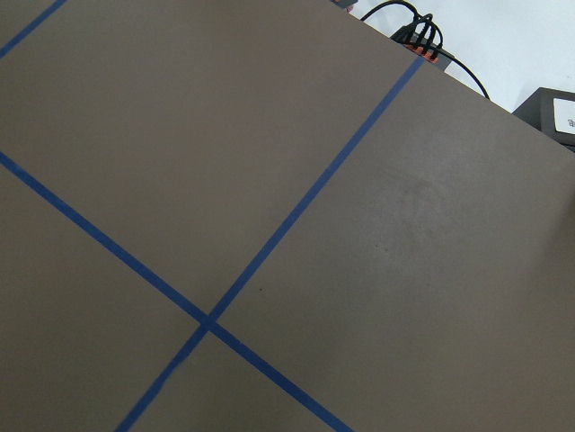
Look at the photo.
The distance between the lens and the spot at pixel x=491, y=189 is 46.3 cm.
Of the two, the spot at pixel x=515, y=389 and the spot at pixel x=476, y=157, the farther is the spot at pixel x=476, y=157.
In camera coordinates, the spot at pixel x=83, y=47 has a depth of 49.2 cm.
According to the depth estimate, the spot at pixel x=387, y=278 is 42.8 cm from the camera.
